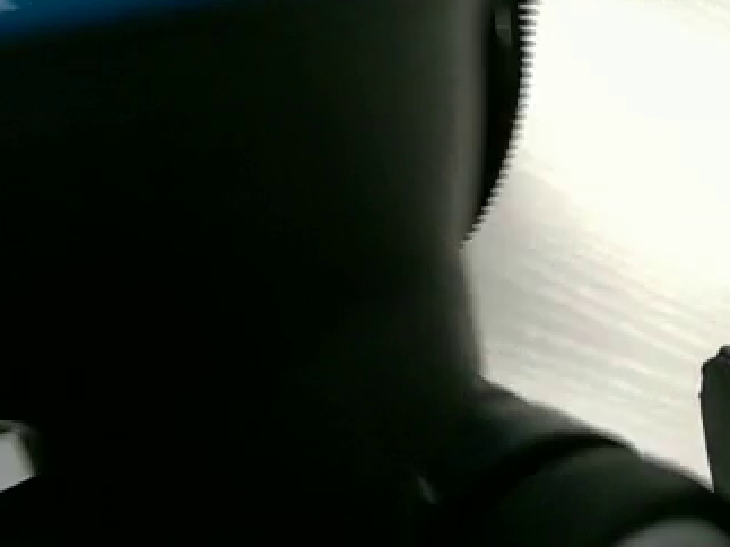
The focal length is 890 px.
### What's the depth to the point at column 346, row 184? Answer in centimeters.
It's about 8.5 cm away.

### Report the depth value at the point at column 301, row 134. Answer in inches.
About 3.2 in.

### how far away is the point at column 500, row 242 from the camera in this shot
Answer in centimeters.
Somewhere near 27.6 cm.

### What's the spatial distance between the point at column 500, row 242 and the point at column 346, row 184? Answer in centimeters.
Approximately 19.6 cm.

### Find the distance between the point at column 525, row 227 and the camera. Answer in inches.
Estimated at 10.8 in.

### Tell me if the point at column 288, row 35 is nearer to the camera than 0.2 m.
Yes

